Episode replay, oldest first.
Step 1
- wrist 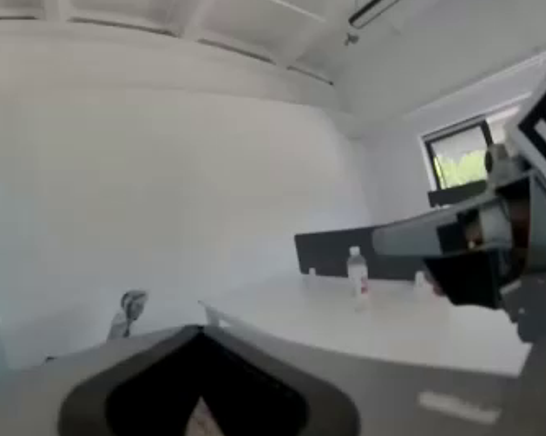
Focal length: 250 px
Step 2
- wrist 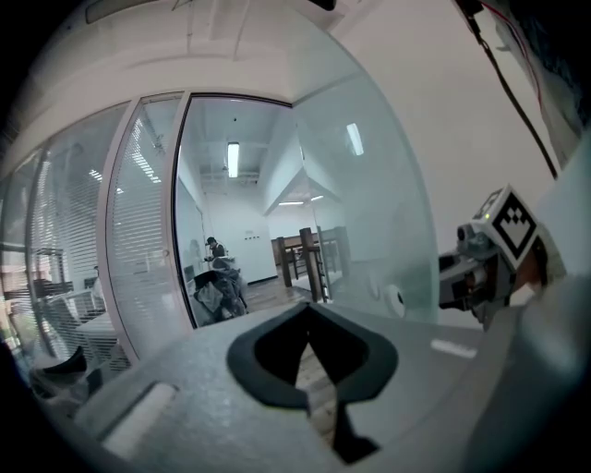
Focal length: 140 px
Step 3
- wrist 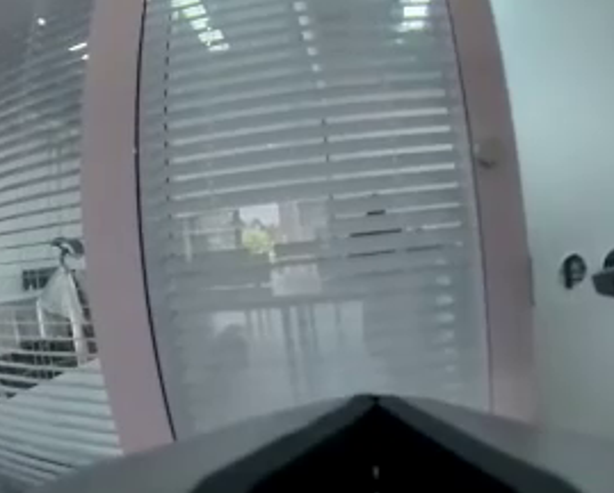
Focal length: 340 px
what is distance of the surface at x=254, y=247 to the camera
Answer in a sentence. The camera sees the surface at x=254, y=247 at a depth of 0.37 metres.
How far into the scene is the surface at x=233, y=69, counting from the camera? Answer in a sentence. Looking through the camera, the surface at x=233, y=69 is about 0.37 metres away.
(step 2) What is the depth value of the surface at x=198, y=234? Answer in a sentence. Measured from the camera, the surface at x=198, y=234 is 2.63 metres away.
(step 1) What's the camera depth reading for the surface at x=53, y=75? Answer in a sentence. Looking through the camera, the surface at x=53, y=75 is about 1.26 metres away.
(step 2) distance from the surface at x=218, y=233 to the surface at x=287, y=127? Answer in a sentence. The distance of the surface at x=218, y=233 from the surface at x=287, y=127 is about 3.37 metres.
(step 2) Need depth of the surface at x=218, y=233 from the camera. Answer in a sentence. The distance from the camera to the surface at x=218, y=233 comes out to 3.80 metres.
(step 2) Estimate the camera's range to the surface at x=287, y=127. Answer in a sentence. In camera coordinates, the surface at x=287, y=127 has a depth of 1.99 metres.
